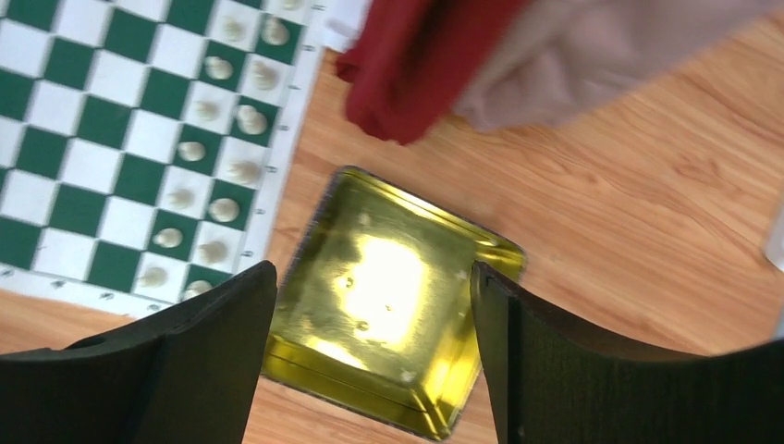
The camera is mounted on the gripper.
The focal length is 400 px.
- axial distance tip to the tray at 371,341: 6.4 cm
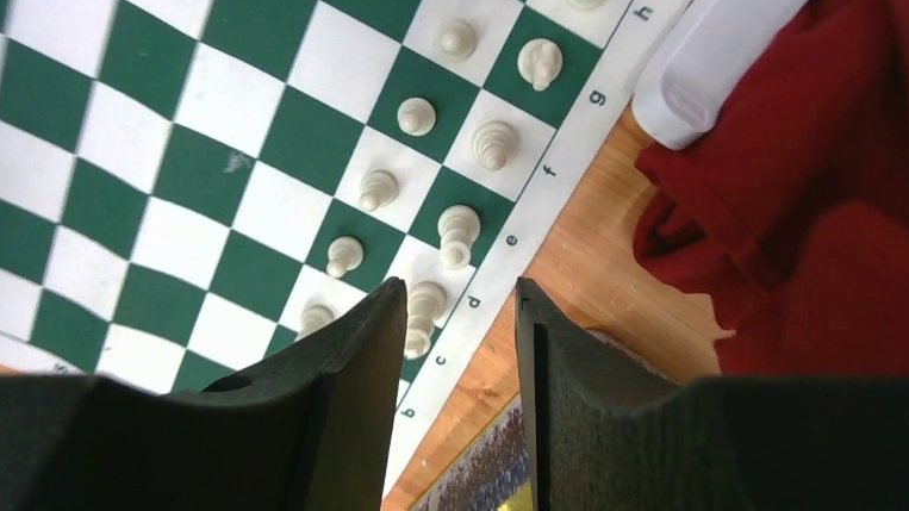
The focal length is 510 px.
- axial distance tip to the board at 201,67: 10.5 cm
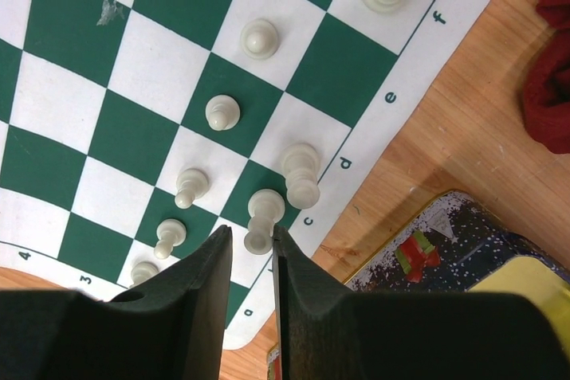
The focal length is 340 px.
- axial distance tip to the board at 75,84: 5.7 cm
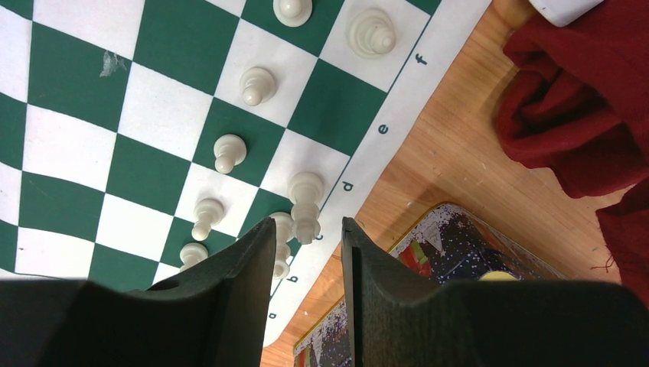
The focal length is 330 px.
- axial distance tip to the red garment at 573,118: 2.6 cm
